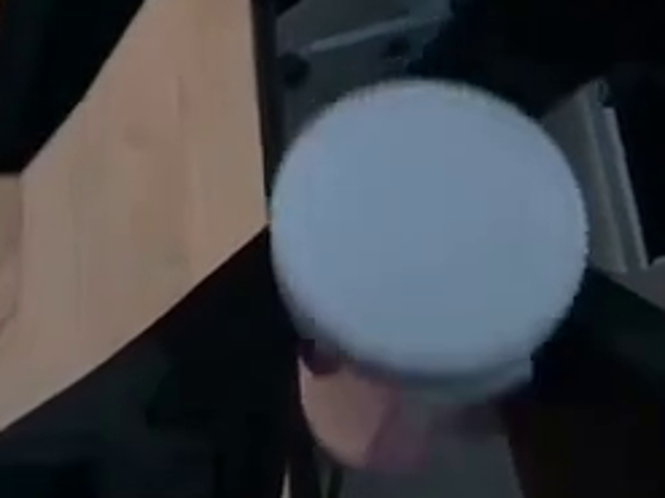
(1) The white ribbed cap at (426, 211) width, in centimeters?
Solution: 2.7 cm wide.
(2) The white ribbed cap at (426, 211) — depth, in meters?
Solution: The camera is 0.075 m from the white ribbed cap at (426, 211).
